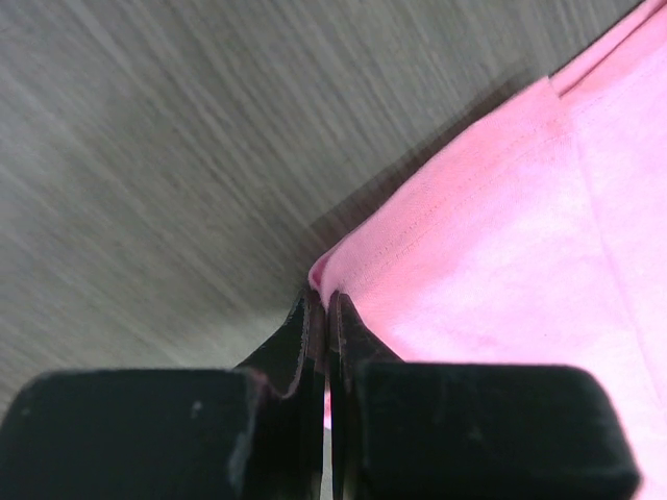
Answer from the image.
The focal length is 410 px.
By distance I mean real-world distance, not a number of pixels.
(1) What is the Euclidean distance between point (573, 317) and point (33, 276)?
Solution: My estimate is 21.6 cm.
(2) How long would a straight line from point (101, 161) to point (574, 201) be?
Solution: approx 17.3 cm
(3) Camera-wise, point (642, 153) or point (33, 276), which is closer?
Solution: That would be point (33, 276).
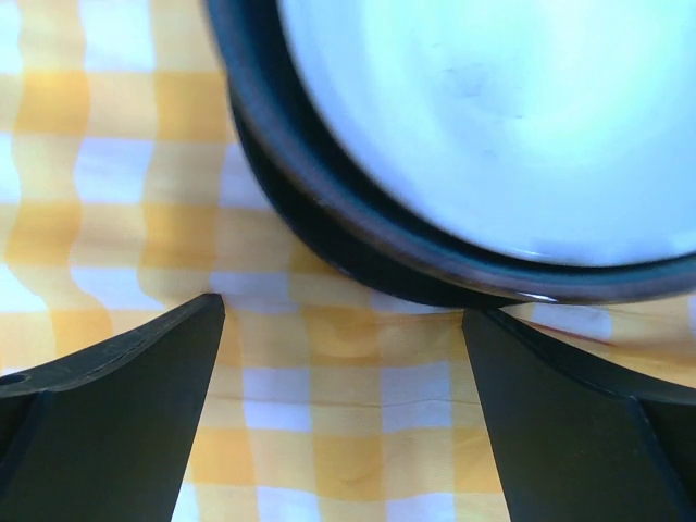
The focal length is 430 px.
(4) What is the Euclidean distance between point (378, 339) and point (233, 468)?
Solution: My estimate is 7.8 cm.
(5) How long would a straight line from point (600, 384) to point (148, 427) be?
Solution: approx 9.5 cm
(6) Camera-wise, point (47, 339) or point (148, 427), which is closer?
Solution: That would be point (148, 427).
